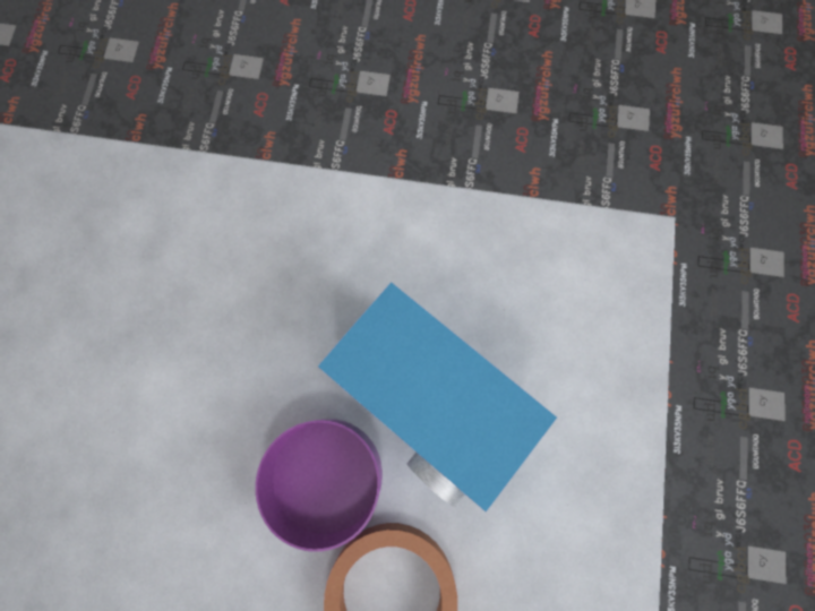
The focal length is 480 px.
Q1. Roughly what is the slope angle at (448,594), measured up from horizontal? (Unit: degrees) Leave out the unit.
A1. 0

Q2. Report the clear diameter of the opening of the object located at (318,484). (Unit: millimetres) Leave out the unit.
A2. 88

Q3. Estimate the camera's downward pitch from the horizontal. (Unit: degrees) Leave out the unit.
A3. 78

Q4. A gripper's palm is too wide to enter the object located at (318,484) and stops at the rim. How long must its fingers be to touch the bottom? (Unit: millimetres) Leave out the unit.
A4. 40

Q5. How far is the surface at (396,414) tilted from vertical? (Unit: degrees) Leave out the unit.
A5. 90

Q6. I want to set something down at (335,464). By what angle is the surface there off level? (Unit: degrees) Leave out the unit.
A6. 0

